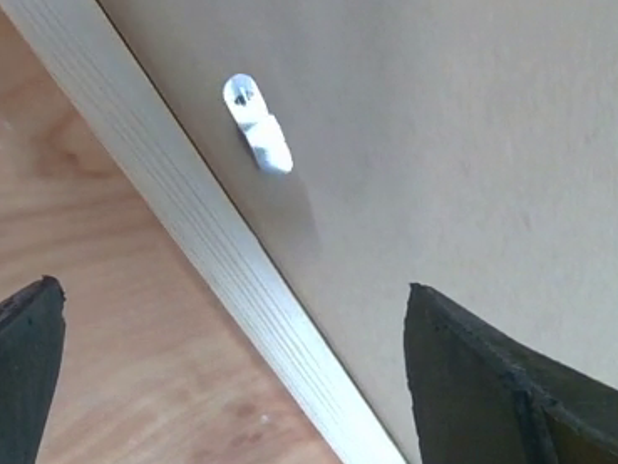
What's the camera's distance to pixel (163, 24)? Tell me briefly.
Measured from the camera, pixel (163, 24) is 152 millimetres away.
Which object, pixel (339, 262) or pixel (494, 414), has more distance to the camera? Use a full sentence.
Between pixel (339, 262) and pixel (494, 414), the object deeper in the scene is pixel (339, 262).
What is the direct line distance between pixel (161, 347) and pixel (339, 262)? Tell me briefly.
The distance from pixel (161, 347) to pixel (339, 262) is 53 millimetres.
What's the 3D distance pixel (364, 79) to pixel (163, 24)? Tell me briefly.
As the crow flies, pixel (364, 79) to pixel (163, 24) is 52 millimetres.
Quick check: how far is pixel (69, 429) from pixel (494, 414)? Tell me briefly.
The estimated distance from pixel (494, 414) to pixel (69, 429) is 127 millimetres.
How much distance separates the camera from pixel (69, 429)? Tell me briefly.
The z-distance from the camera to pixel (69, 429) is 188 millimetres.
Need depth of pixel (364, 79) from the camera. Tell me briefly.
The scene depth at pixel (364, 79) is 177 millimetres.
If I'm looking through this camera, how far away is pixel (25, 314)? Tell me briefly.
Pixel (25, 314) sits 117 millimetres from the camera.
